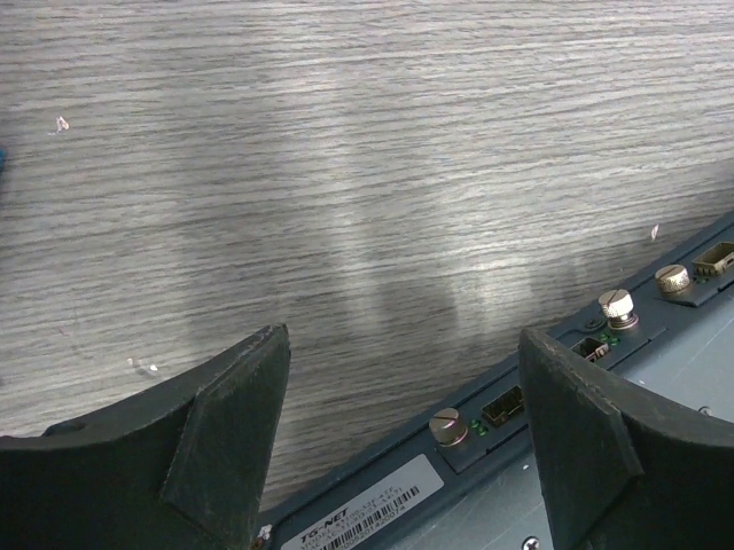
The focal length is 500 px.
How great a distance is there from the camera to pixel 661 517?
6.2 cm

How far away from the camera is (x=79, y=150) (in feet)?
0.463

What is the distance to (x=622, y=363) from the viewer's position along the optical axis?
0.142 m

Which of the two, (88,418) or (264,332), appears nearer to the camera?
(88,418)

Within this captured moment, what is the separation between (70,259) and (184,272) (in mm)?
29

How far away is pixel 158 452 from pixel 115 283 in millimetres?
85

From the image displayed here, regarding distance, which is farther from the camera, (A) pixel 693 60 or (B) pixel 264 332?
(A) pixel 693 60

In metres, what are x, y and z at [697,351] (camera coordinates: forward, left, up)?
(0.141, -0.101, -0.023)

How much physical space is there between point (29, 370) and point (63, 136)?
0.065m

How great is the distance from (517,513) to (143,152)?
0.145m

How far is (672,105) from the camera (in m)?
0.179

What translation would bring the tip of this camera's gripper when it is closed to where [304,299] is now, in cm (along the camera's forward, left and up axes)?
(0.9, 3.0, 1.1)

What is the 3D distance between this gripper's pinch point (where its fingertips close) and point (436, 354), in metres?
0.026

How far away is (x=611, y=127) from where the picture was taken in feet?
0.573

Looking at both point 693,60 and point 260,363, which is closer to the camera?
point 260,363

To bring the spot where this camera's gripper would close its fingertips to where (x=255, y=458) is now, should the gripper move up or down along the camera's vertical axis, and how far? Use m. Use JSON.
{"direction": "down", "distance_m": 0.025}

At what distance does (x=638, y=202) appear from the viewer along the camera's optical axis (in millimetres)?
180

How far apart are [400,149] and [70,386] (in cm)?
12.0

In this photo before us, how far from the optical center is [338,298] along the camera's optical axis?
0.527ft

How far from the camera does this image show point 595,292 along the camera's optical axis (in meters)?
0.181

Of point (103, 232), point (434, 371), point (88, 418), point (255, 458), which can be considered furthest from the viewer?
point (434, 371)

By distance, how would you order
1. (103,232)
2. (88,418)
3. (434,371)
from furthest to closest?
(434,371) > (103,232) > (88,418)

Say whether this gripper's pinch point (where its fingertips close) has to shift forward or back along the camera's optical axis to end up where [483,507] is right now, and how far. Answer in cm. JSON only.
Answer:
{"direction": "back", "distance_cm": 1.8}

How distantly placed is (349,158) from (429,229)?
0.035 m

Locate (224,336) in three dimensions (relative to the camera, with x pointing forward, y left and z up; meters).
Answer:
(0.154, 0.043, -0.019)

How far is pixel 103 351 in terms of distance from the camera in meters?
0.148

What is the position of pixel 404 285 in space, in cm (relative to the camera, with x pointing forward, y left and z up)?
(16.5, -1.3, -0.4)
